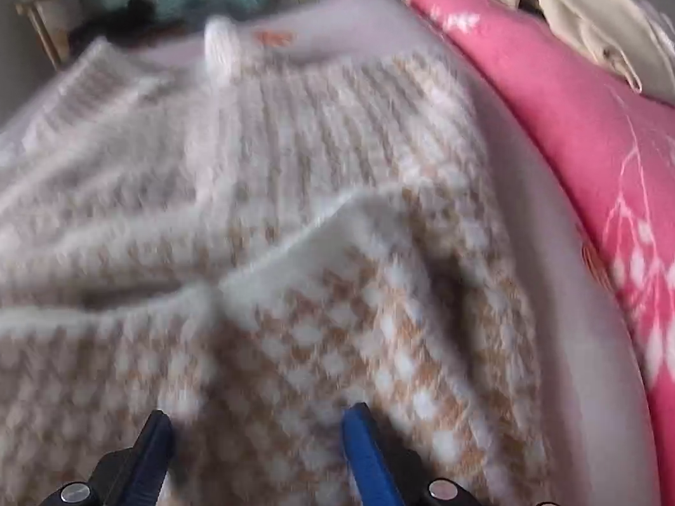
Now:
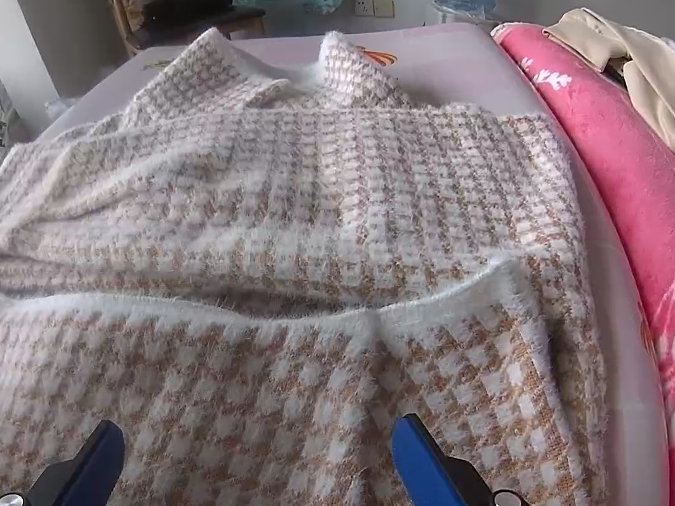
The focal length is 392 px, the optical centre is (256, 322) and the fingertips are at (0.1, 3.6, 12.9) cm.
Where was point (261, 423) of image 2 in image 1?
[107, 421]
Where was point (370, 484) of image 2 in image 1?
[225, 479]
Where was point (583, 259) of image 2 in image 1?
[484, 183]
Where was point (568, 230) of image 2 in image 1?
[460, 155]
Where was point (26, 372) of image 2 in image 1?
out of view
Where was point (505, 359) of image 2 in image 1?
[377, 312]
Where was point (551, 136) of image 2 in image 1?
[444, 67]
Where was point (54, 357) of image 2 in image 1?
out of view
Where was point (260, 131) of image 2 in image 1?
[129, 128]
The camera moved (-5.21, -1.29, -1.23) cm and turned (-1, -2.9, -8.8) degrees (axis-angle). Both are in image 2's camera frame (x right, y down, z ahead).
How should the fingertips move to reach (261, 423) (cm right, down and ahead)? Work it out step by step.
Same point in image 1: (107, 421)
Lens distortion: too large to triangulate
Depth by eye ≈ 13.8 cm
Right of the camera = (x - centre x) * depth / focal length = (261 - 256) * 13.8 / 392 = 0.2 cm
Down from the camera = (y - centre y) * depth / focal length = (423 - 322) * 13.8 / 392 = 3.6 cm
From the fingertips = (right, down, depth) - fingertips = (0.2, 3.6, 13.8) - (0.1, 3.6, 12.9) = (0.1, 0.0, 0.9) cm
Would closing now pinch that exact spot? maybe
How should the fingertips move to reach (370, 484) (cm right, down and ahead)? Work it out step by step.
Same point in image 1: (225, 479)
Lens distortion: too large to triangulate
Depth by eye ≈ 12.3 cm
Right of the camera ≈ 4.0 cm
Down from the camera ≈ 5.6 cm
From the fingertips = (right, down, depth) - fingertips = (4.0, 5.6, 12.3) - (0.1, 3.6, 12.9) = (3.9, 2.0, -0.6) cm
Would closing now pinch that exact spot? maybe
